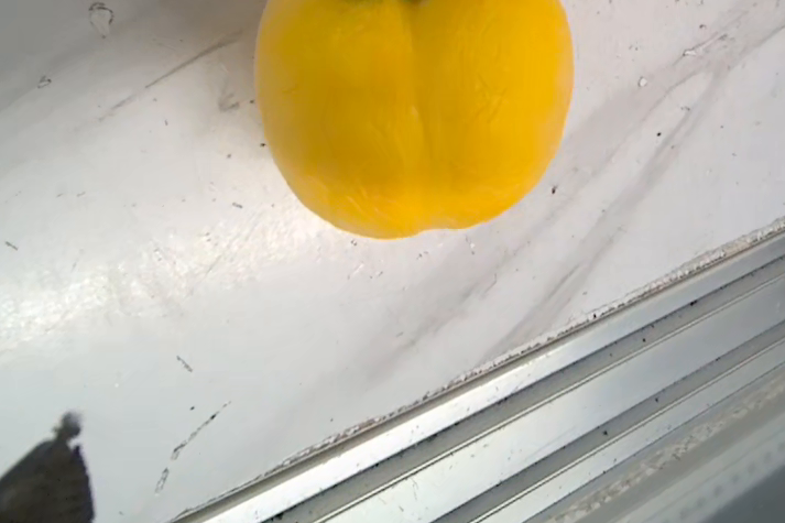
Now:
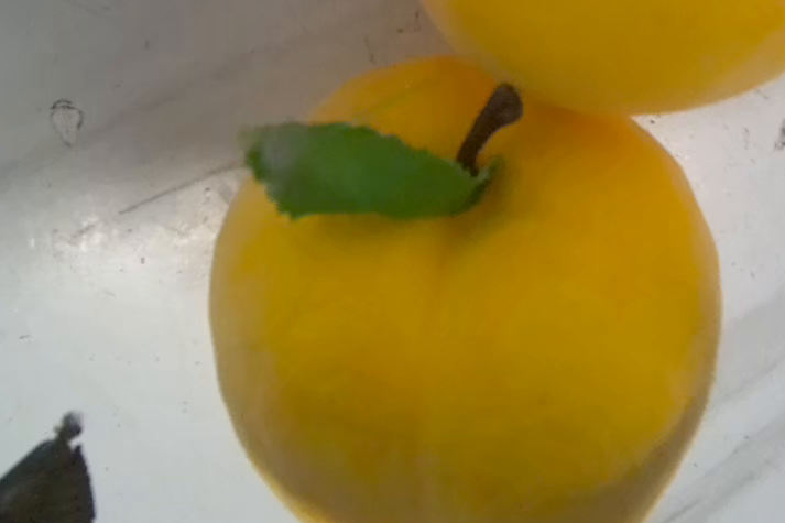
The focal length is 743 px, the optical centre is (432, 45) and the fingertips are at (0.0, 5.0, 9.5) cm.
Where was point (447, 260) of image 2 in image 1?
[414, 11]
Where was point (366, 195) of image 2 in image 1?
out of view
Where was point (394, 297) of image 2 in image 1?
[392, 29]
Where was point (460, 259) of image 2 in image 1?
[421, 9]
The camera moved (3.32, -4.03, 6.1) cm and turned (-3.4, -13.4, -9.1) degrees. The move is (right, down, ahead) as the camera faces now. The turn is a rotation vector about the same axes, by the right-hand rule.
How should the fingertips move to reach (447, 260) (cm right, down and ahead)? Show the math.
Same point in image 1: (414, 11)
Lens distortion: small
With the camera's turn undone = (414, 11) rotated by (3.4, 13.4, 9.1) degrees = (599, -23)
Disparity in y = -23 - 260 = -283 px
Pixels from centre = -23 - 45 = -68 px
Depth = (focal length · move down - pixels from centre · move ahead) / disparity = (743 · (-4.03) - (-68) · 6.1) / (-283) = (-2994.29 - (-414.8)) / (-283) = -2579.49 / (-283) = 9.1 cm
Right of the camera = (x - centre x) · depth / focal length = (447 - 432) · 9.1 / 743 = 0.2 cm
Down from the camera = (y - centre y) · depth / focal length = (260 - 45) · 9.1 / 743 = 2.6 cm
Offset = (right, down, depth) - fingertips = (0.2, 2.6, 9.1) - (0.0, 5.0, 9.5) = (0.2, -2.4, -0.4) cm
Would closing now pinch that exact spot? no
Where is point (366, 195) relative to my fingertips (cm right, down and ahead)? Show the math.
Same point in image 1: out of view, so can't triangulate
Depth ≈ 9.0 cm
Right of the camera = (x - centre x) · depth / focal length = (366 - 432) · 9.0 / 743 = -0.8 cm
Down from the camera = (y - centre y) · depth / focal length = (195 - 45) · 9.0 / 743 = 1.8 cm
Offset = (right, down, depth) - fingertips = (-0.8, 1.8, 9.0) - (0.0, 5.0, 9.5) = (-0.8, -3.2, -0.5) cm
Would closing now pinch that exact spot? no
